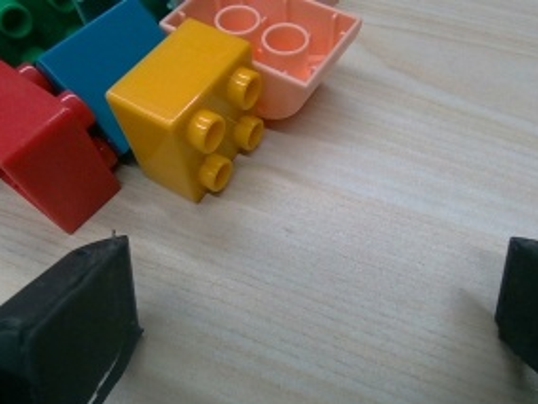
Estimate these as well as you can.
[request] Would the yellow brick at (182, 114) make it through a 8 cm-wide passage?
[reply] Yep
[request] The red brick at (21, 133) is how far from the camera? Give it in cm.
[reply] 8.7
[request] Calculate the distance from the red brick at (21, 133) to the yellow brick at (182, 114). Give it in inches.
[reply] 1.3
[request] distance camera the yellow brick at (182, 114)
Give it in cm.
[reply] 8.8
